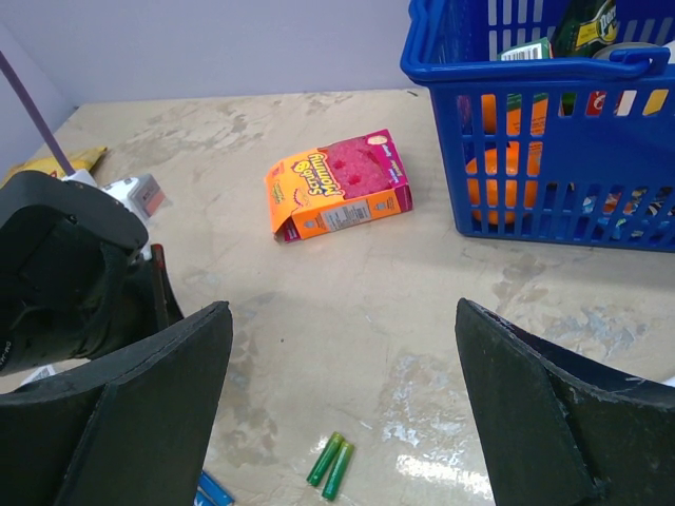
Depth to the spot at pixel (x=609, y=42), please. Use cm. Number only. 40
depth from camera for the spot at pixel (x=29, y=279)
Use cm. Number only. 22
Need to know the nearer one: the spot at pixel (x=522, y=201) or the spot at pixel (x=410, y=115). spot at pixel (x=522, y=201)
